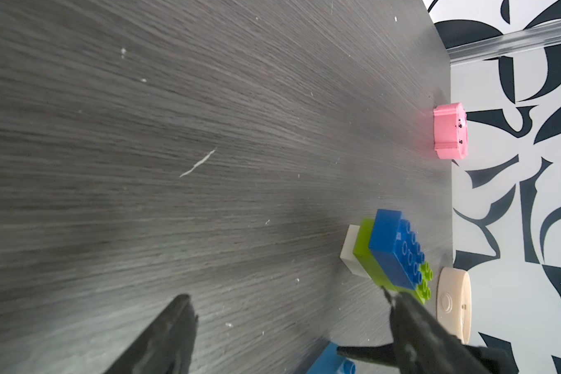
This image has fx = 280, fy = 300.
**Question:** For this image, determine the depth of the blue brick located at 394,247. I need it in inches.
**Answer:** 7.7

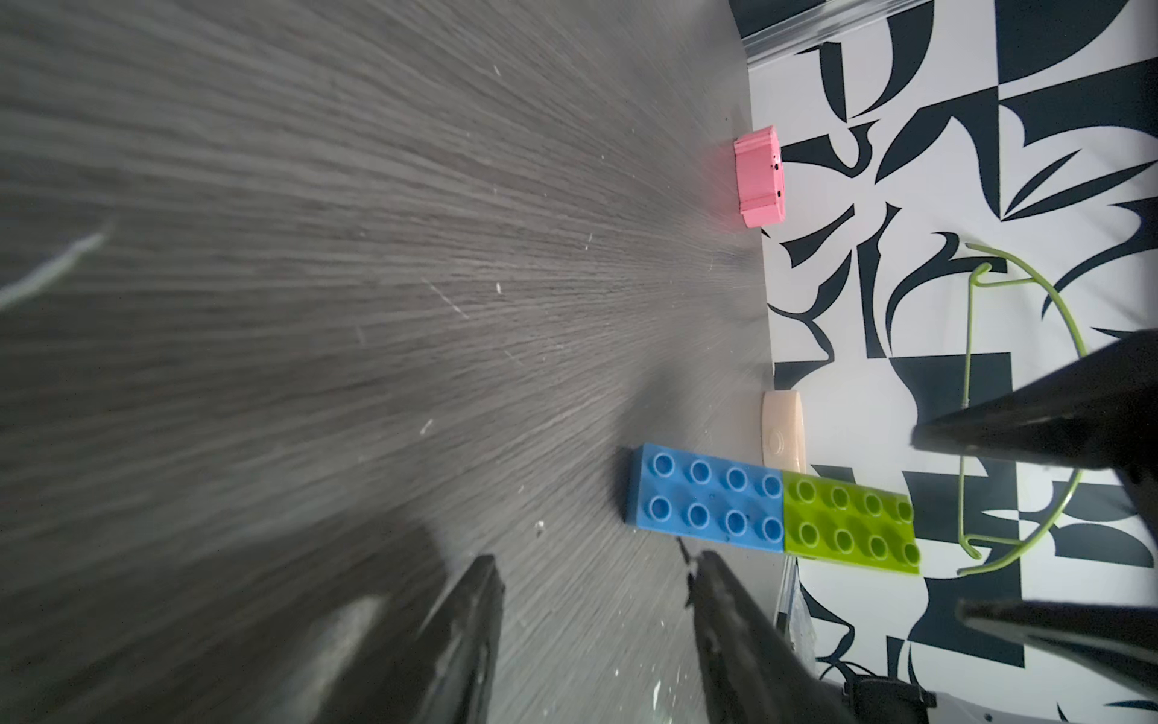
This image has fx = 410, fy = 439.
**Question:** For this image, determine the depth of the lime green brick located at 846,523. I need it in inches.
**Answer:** 6.2

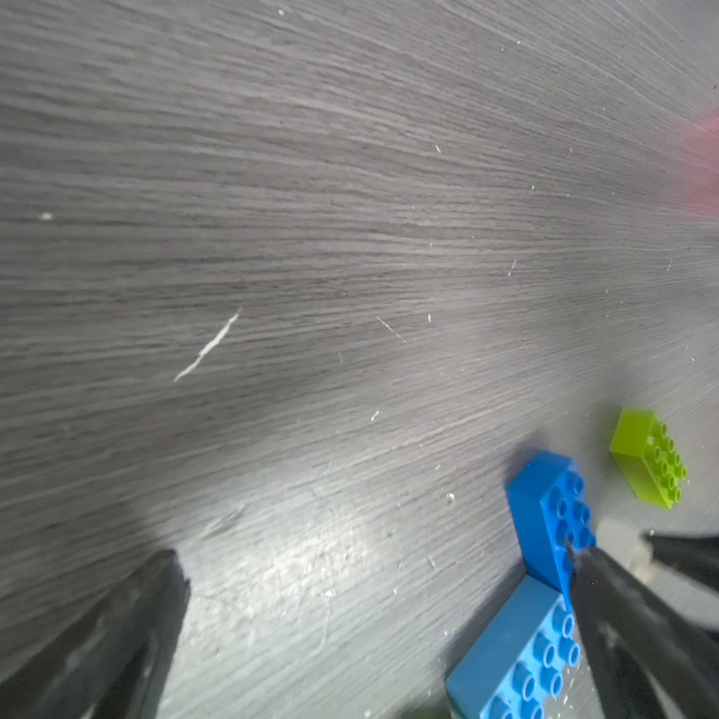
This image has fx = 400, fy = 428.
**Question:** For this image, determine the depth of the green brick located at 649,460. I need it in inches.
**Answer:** 9.2

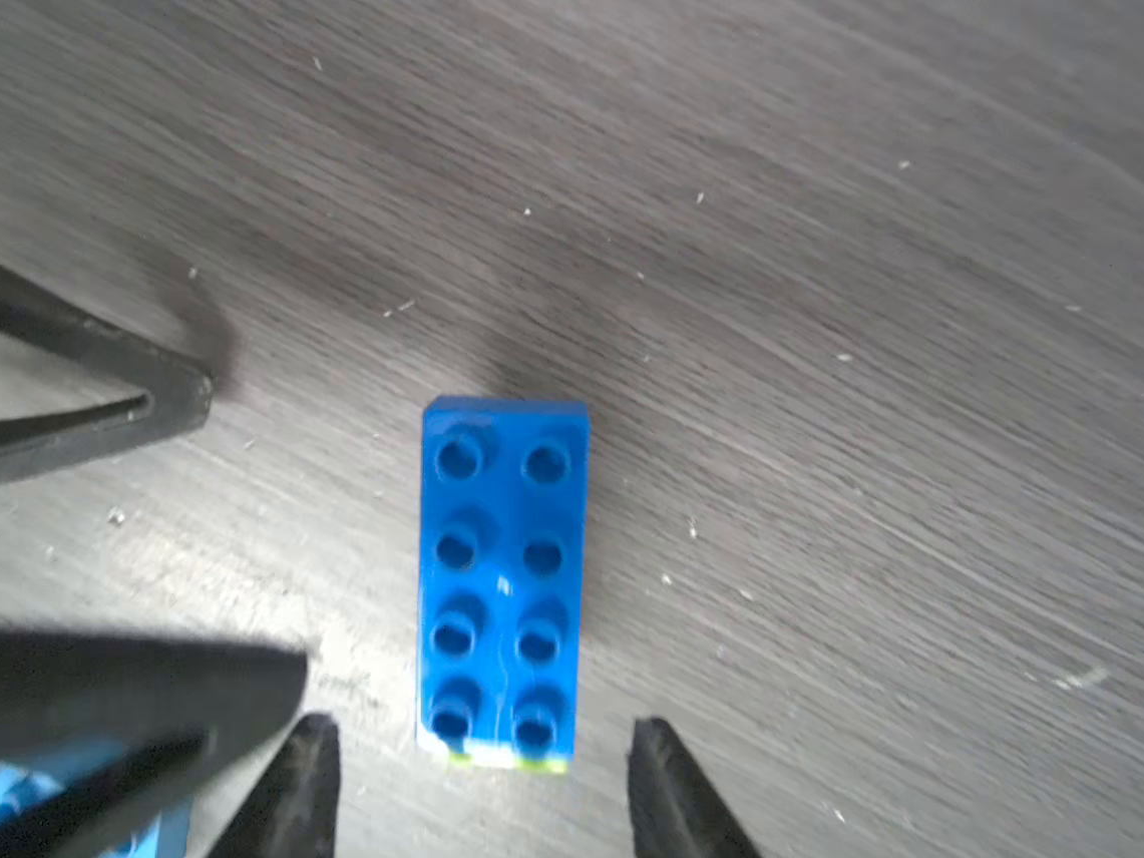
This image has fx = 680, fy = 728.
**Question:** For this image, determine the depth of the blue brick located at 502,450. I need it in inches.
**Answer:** 4.9

